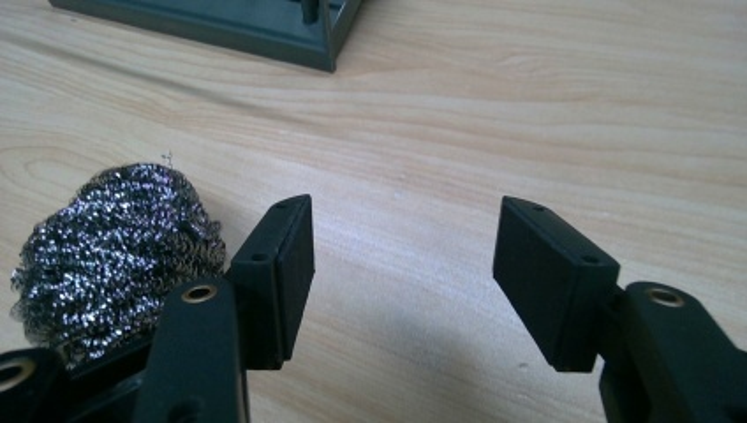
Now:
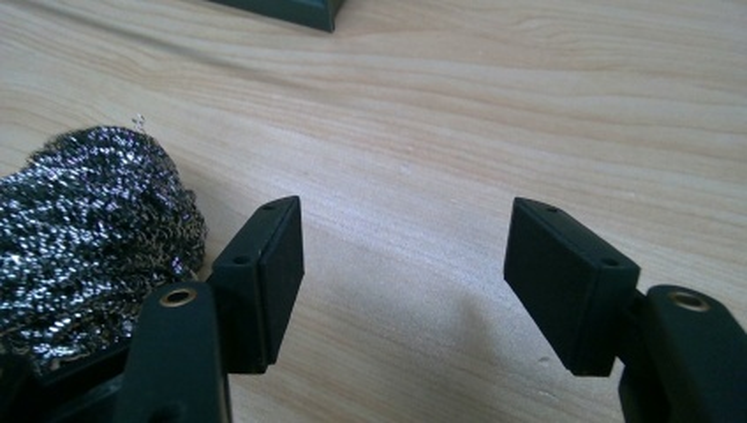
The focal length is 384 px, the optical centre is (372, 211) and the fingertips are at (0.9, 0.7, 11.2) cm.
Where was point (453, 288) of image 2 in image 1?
[440, 301]
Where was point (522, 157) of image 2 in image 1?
[504, 182]
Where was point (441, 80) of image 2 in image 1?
[431, 113]
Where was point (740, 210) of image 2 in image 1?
[706, 227]
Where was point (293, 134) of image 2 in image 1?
[298, 165]
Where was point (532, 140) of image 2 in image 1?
[514, 166]
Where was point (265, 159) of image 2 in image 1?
[272, 188]
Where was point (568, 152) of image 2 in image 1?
[547, 176]
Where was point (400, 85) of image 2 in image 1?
[394, 119]
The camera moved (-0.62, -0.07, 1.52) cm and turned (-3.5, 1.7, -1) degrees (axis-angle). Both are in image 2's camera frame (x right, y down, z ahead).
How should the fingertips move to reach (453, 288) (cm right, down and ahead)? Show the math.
In image 1: (440, 301)
Lens distortion: small
With the camera's turn undone = (440, 301) rotated by (3.5, -1.7, 1) degrees = (426, 277)
Parallax in x = 426 - 453 = -27 px
Pixels from centre = 426 - 372 = 54 px
Depth = (focal length · move right - pixels from centre · move ahead) / parallax = (384 · (-0.62) - 54 · 1.52) / (-27) = (-238.08 - 82.08) / (-27) = -320.16 / (-27) = 11.9 cm
Right of the camera = (x - centre x) · depth / focal length = (453 - 372) · 11.9 / 384 = 2.5 cm
Down from the camera = (y - centre y) · depth / focal length = (288 - 211) · 11.9 / 384 = 2.4 cm
From the fingertips = (right, down, depth) - fingertips = (2.5, 2.4, 11.9) - (0.9, 0.7, 11.2) = (1.6, 1.7, 0.7) cm
Is that point where the fingertips would close? no
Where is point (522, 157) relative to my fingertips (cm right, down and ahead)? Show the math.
In image 1: (504, 182)
Lens distortion: small
With the camera's turn undone = (504, 182) rotated by (3.5, -1.7, 1) degrees = (493, 161)
Parallax in x = 493 - 522 = -29 px
Pixels from centre = 493 - 372 = 121 px
Depth = (focal length · move right - pixels from centre · move ahead) / parallax = (384 · (-0.62) - 121 · 1.52) / (-29) = (-238.08 - 183.92) / (-29) = -422 / (-29) = 14.6 cm
Right of the camera = (x - centre x) · depth / focal length = (522 - 372) · 14.6 / 384 = 5.7 cm
Down from the camera = (y - centre y) · depth / focal length = (157 - 211) · 14.6 / 384 = -2.1 cm
From the fingertips = (right, down, depth) - fingertips = (5.7, -2.1, 14.6) - (0.9, 0.7, 11.2) = (4.8, -2.8, 3.4) cm
Is that point where the fingertips would close? no
